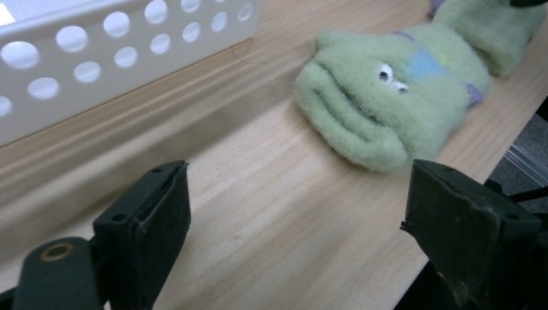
What is the depth value of point (217, 270)?
=> 11 cm
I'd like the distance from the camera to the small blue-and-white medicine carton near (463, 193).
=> I don't see any small blue-and-white medicine carton in this image.
Give a pixel on the basket wall, and its distance along the optical axis in centimetres.
=> (107, 51), 11 cm
